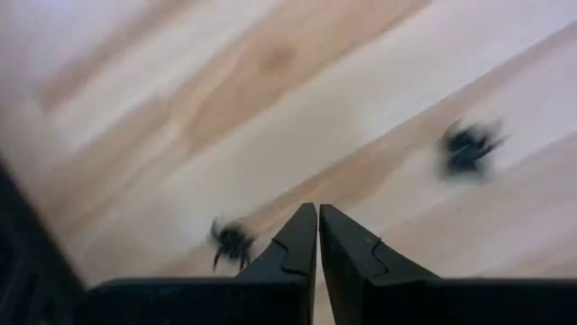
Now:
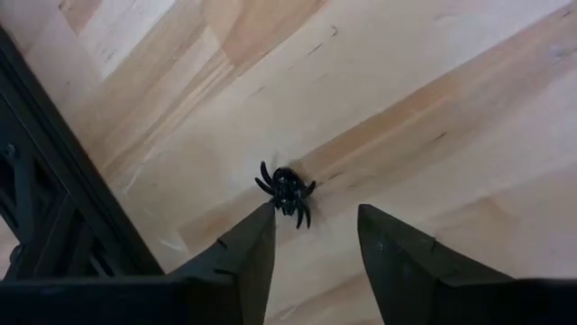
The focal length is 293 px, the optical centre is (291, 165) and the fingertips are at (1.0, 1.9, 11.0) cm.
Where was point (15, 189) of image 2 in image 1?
out of view
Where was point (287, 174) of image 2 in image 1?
[233, 229]
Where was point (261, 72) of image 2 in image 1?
[212, 153]
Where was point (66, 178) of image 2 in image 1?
[23, 239]
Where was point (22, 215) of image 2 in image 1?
out of view
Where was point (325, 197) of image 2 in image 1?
[263, 246]
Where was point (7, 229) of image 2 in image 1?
out of view
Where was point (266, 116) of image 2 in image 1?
[215, 185]
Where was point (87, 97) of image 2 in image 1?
[49, 169]
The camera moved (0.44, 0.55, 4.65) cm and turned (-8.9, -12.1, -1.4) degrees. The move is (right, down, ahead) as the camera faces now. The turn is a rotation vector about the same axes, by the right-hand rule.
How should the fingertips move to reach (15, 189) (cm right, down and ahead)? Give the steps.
Match in image 1: out of view, so can't triangulate
Depth: about 15.0 cm
Right of the camera: about -14.3 cm
Down from the camera: about 1.2 cm
From the fingertips = (right, down, depth) - fingertips = (-14.3, 1.2, 15.0) - (1.0, 1.9, 11.0) = (-15.3, -0.7, 4.0) cm
Between the fingers? no
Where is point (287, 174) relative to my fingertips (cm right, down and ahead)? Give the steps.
Match in image 1: (233, 229)
Lens distortion: small
Corrected for the turn = (233, 229) rotated by (8.9, 12.1, 1.4) degrees = (295, 181)
Shift in x = 295 - 287 = 8 px, too small to triangulate
Depth: about 13.0 cm
Right of the camera = (x - centre x) * depth / focal length = (287 - 291) * 13.0 / 293 = -0.2 cm
Down from the camera = (y - centre y) * depth / focal length = (174 - 165) * 13.0 / 293 = 0.4 cm
From the fingertips = (right, down, depth) - fingertips = (-0.2, 0.4, 13.0) - (1.0, 1.9, 11.0) = (-1.2, -1.5, 2.0) cm
Between the fingers? no
